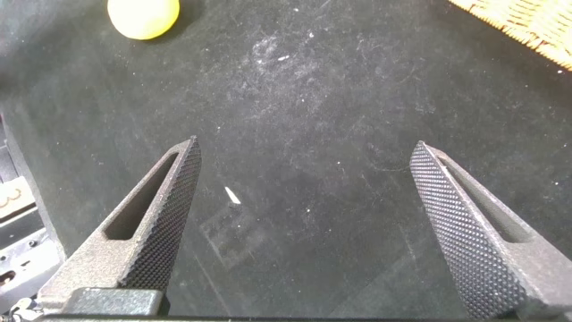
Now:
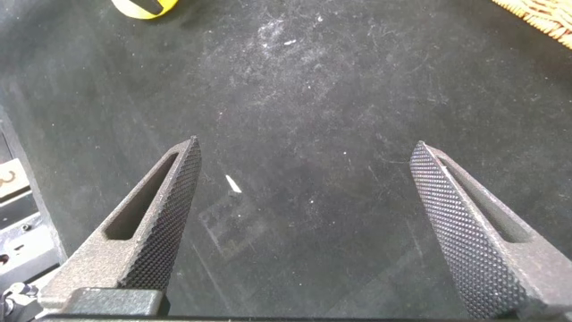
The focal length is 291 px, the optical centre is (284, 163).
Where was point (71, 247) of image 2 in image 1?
hidden
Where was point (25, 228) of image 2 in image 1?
[31, 244]
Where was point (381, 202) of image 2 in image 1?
[374, 209]
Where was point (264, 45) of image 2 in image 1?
[259, 61]
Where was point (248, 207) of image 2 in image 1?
[247, 218]
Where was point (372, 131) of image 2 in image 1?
[364, 141]
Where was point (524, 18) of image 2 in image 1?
[502, 30]
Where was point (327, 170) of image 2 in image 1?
[322, 179]
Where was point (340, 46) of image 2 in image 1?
[331, 60]
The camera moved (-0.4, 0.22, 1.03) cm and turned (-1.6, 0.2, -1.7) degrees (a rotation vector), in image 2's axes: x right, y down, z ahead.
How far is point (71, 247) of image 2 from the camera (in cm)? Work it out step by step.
Same point in image 1: hidden, so can't triangulate
Depth ≈ 30.4 cm
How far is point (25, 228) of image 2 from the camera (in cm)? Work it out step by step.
Same point in image 1: (31, 244)
Lens distortion: small
With the camera's turn undone = (31, 244) rotated by (1.6, -0.2, 1.7) degrees = (29, 228)
Shift in x = 29 - 25 = 4 px, too small to triangulate
Depth ≈ 36.8 cm
